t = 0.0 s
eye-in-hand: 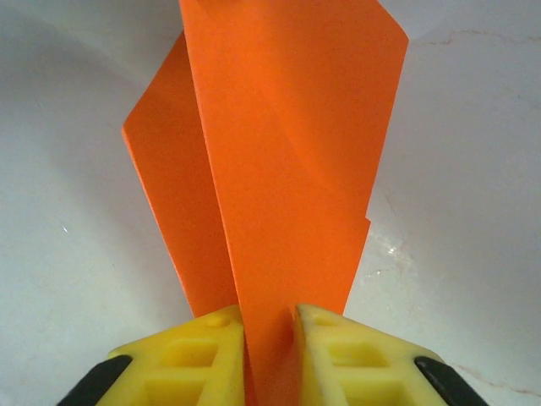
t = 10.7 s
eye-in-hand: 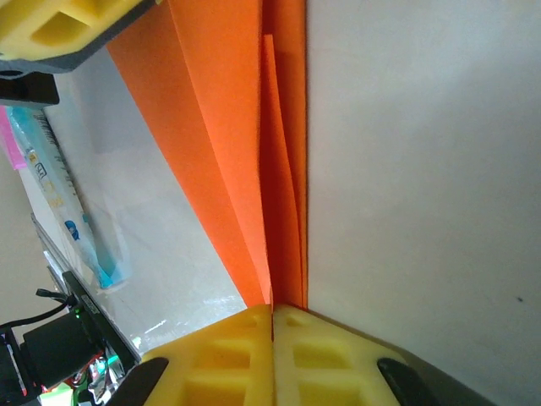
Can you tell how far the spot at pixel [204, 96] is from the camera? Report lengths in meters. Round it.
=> 0.08 meters
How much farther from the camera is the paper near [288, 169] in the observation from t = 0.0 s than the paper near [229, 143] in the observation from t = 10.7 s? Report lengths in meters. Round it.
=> 0.04 meters
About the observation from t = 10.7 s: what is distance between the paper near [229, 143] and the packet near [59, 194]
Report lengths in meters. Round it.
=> 0.20 meters
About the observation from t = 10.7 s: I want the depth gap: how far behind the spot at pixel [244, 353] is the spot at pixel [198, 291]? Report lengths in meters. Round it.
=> 0.07 meters
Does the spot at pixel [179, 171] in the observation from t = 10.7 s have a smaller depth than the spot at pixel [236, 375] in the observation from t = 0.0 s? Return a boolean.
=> false
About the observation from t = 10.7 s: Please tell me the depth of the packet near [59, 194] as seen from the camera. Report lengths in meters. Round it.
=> 0.23 meters
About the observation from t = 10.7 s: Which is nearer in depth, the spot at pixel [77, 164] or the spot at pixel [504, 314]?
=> the spot at pixel [504, 314]
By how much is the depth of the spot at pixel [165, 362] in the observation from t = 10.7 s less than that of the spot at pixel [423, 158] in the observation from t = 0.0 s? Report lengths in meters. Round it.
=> 0.08 meters
